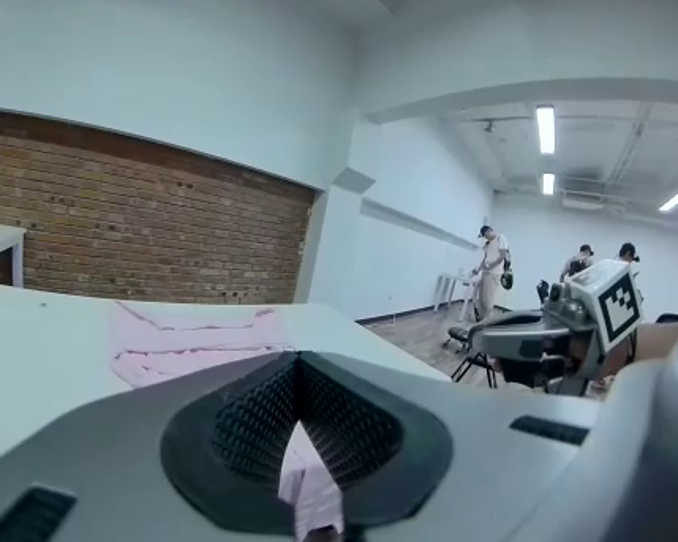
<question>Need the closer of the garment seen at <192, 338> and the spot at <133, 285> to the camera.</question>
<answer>Going with the garment seen at <192, 338>.</answer>
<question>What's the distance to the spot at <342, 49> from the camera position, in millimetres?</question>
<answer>Estimated at 1680 mm.</answer>
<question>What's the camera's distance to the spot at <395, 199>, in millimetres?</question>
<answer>2745 mm, roughly.</answer>
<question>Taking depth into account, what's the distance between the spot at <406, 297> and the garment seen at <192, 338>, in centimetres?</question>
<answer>Close to 358 cm.</answer>
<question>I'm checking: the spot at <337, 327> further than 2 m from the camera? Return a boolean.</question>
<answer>false</answer>
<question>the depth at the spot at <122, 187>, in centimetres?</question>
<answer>That's 101 cm.</answer>
